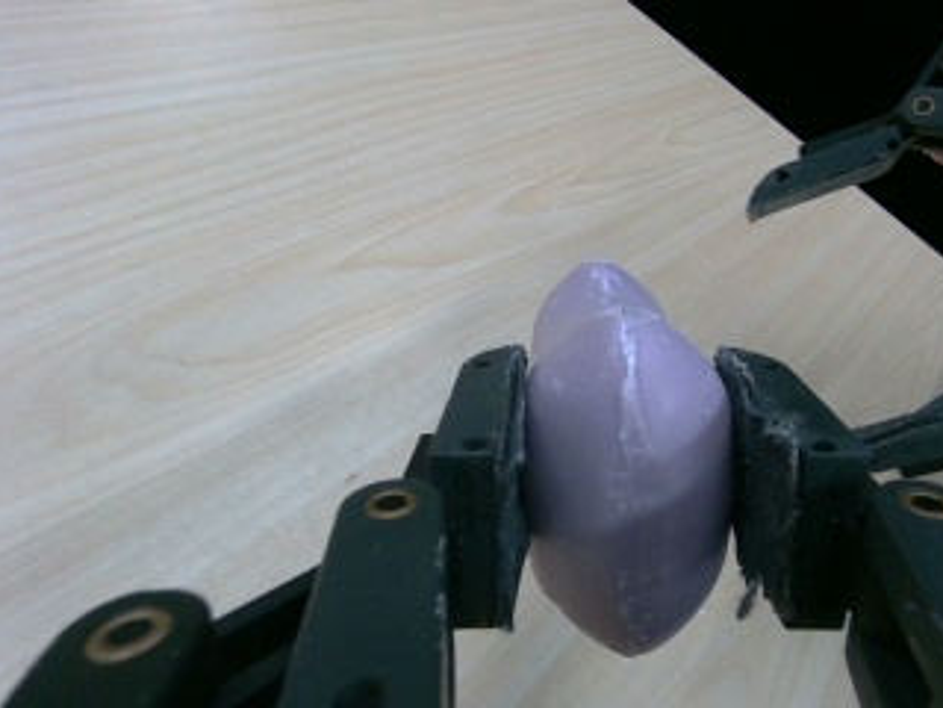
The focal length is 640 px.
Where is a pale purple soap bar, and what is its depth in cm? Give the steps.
Location: (626, 467)
Edge pixels: (528, 460), (729, 460)
Size in pixels = 729 - 528 = 201 px
Actual size ≈ 2.7 cm
Distance from the camera = focal length · actual size / size in pixels = 640 · 2.7 / 201 = 8.6 cm
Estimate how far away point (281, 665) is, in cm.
6.2
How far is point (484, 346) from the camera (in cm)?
24.6
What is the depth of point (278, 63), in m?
0.30
